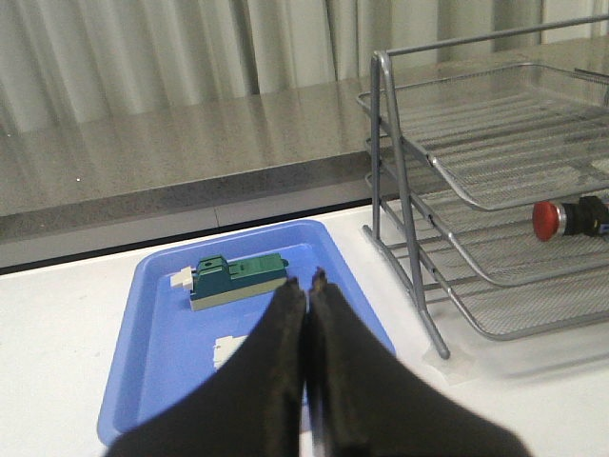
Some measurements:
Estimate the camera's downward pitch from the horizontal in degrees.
approx. 28°
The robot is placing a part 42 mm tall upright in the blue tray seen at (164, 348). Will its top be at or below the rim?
no
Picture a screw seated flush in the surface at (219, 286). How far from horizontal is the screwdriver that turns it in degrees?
approx. 4°
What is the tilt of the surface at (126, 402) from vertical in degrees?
approx. 29°
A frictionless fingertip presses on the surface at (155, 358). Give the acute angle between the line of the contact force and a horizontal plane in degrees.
approx. 85°
